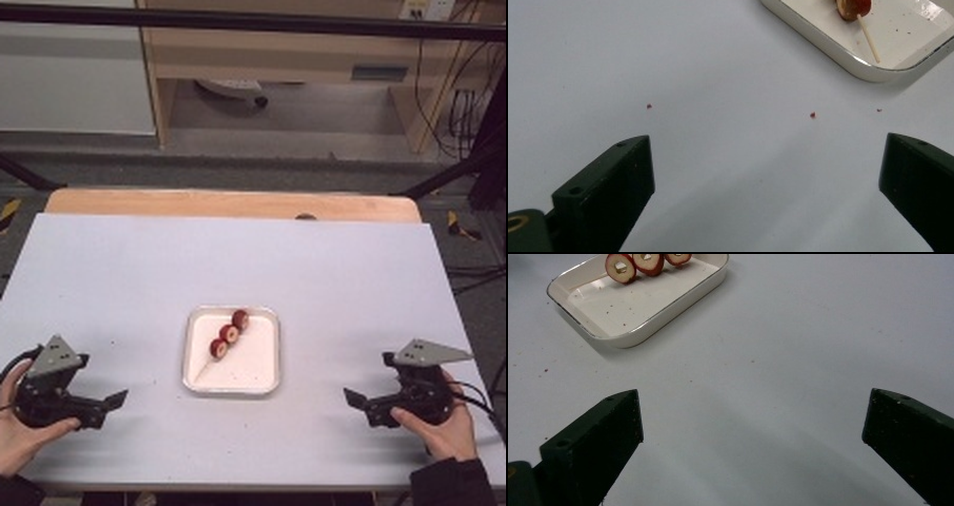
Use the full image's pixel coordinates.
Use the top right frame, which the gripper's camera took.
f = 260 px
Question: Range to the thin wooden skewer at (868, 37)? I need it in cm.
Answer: 20.0 centimeters

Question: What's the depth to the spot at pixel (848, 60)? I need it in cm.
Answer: 17.2 centimeters

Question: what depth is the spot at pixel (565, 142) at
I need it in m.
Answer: 0.148 meters

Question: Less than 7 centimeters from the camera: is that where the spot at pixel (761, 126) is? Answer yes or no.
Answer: no

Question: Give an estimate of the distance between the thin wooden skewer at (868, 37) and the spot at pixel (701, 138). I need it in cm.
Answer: 15.4 centimeters

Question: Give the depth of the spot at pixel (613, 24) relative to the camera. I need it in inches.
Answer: 8.0 inches

